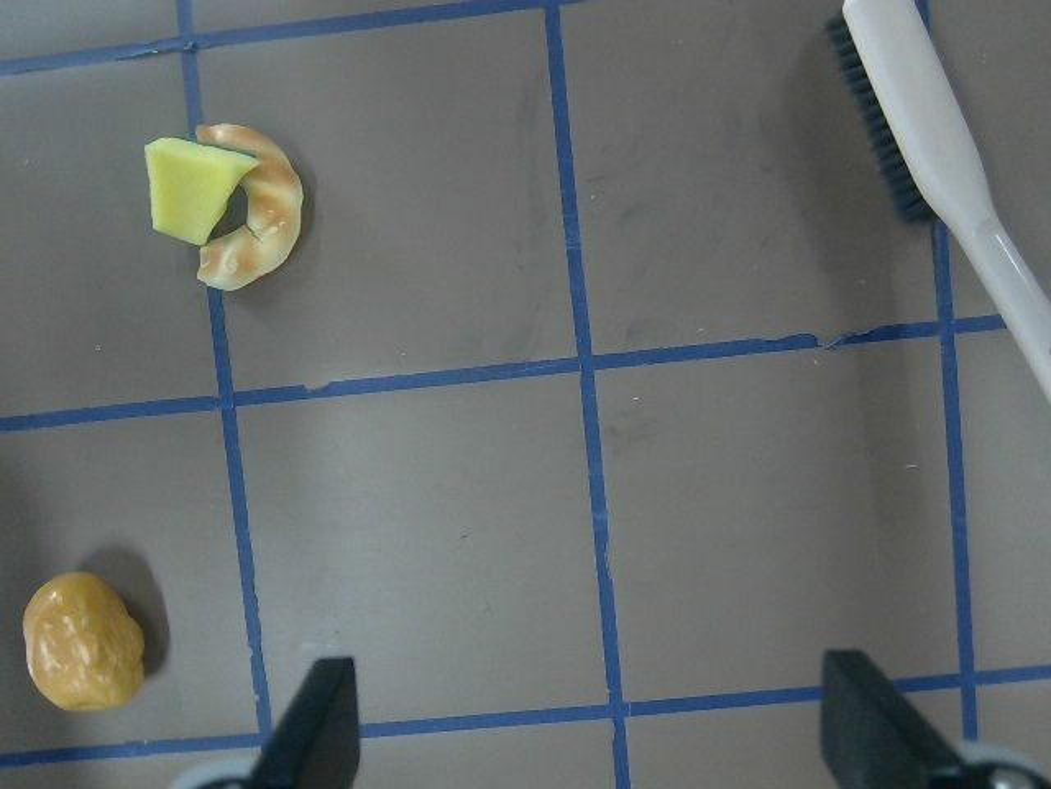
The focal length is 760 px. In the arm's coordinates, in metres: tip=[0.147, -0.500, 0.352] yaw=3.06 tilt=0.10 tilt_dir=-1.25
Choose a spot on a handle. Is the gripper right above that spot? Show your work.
Handle: pixel (1005, 275)
Where the gripper would land: (570, 480)
Gap right in the image: about 0.254 m
Gap up in the image: about 0.122 m
Image right, in the arm's axes = (cos(yaw), sin(yaw)) = (cos(3.06), sin(3.06)) = (-0.997, 0.082)
Image up, in the arm's axes = (-sin(yaw), cos(yaw)) = (-0.082, -0.997)
Move = gap right * image right + gap up * image up = 0.254 * (-0.997, 0.082) + 0.122 * (-0.082, -0.997) = (-0.263, -0.101) m
New position = tip + move = (0.147, -0.500) + (-0.263, -0.101) = (-0.116, -0.601) m
Length of the move = sqrt((-0.263)^2 + (-0.101)^2) = 0.282 m
Lined up (within 0.02 m)? 0.282 >= 0.02, so no
